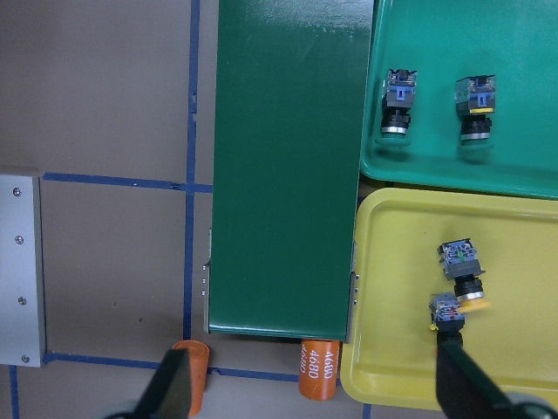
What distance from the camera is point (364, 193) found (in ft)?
1.571

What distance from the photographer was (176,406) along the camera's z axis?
0.128m

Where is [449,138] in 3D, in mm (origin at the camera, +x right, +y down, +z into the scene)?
(194, -82, 467)

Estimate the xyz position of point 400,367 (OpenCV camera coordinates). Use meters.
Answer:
(0.151, 0.200, 0.511)

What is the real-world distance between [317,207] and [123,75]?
279 millimetres

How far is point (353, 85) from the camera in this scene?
0.395m

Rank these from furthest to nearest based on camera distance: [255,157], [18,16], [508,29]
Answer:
[18,16], [508,29], [255,157]

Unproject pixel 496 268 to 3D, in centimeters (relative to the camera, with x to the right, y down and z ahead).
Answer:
(25.9, 7.1, 48.7)

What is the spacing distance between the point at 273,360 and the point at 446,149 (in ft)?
1.104

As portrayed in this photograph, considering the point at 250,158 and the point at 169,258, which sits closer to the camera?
the point at 250,158

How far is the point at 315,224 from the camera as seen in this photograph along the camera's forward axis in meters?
0.418

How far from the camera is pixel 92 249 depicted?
51.2 centimetres

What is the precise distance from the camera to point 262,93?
15.77 inches

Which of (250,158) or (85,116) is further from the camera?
(85,116)

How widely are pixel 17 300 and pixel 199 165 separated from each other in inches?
11.58

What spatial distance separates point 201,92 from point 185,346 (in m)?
0.309

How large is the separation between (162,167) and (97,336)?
0.241 meters

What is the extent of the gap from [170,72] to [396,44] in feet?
0.854

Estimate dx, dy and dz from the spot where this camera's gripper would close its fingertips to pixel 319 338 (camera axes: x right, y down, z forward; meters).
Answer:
(0.030, 0.083, 0.282)

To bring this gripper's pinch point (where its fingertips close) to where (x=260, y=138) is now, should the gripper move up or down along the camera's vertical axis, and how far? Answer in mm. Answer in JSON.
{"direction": "up", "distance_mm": 129}

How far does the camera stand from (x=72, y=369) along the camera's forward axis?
0.539 metres

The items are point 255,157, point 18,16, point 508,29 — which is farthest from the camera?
point 18,16

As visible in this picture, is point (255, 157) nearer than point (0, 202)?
Yes

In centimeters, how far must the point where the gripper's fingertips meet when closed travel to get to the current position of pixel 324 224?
26.3

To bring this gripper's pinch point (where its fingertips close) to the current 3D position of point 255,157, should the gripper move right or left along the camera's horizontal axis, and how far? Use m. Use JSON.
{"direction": "left", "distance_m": 0.038}

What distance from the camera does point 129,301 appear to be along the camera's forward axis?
519 mm

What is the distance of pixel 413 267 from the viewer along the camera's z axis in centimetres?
49.3
